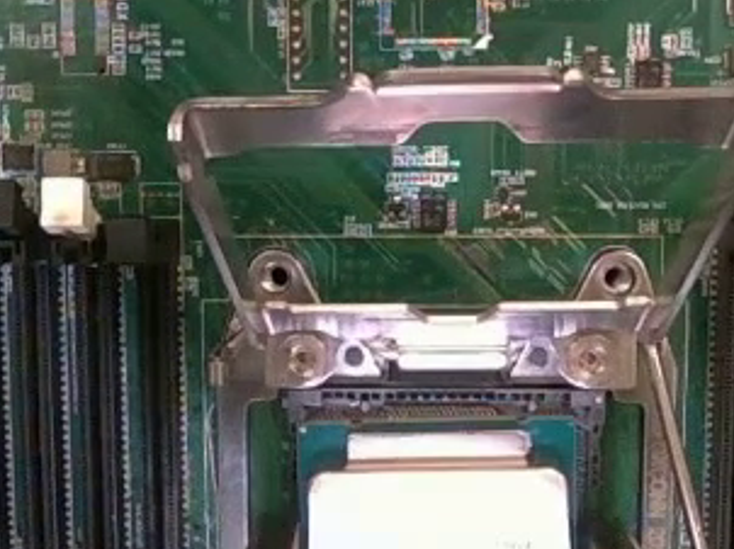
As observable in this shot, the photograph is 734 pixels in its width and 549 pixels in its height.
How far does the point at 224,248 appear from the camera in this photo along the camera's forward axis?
15.6cm

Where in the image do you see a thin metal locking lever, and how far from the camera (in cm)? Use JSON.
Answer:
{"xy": [689, 504], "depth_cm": 15.6}

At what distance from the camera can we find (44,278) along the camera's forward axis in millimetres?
155

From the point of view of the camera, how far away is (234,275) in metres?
0.156

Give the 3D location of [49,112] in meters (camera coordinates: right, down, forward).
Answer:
(-0.052, -0.027, 0.157)

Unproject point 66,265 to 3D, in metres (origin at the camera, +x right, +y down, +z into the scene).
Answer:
(-0.049, -0.001, 0.155)

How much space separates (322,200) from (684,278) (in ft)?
0.196

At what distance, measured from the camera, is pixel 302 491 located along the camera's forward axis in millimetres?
148

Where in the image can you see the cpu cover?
(470, 117)

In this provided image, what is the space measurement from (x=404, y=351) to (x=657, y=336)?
0.041 metres

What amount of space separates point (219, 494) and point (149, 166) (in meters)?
0.056

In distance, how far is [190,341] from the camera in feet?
0.523

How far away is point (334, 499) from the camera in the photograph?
0.467 ft

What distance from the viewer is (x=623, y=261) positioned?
0.510 ft

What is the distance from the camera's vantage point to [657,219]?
15.5 cm
